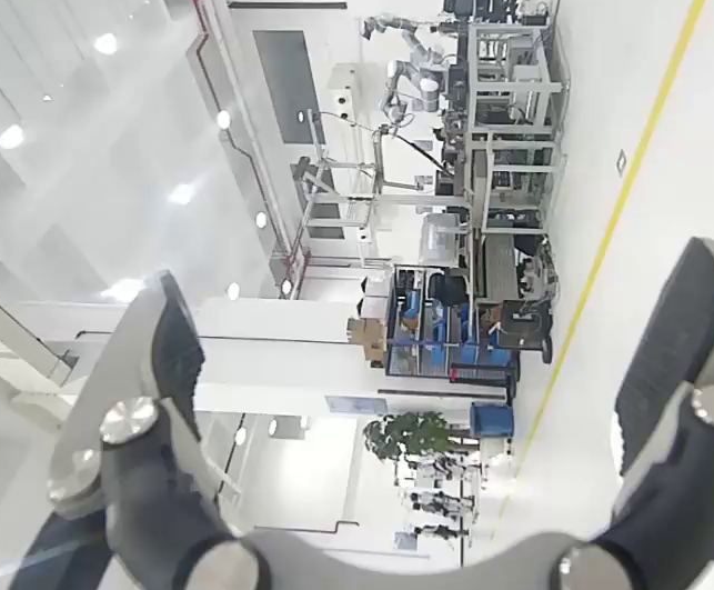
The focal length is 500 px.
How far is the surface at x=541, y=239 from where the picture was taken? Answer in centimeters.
Maybe 472 centimeters.

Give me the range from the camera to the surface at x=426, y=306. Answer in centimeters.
That's 553 centimeters.

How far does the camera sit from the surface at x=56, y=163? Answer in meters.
Around 5.14 meters.

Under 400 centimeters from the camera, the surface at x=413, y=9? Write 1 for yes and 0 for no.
0

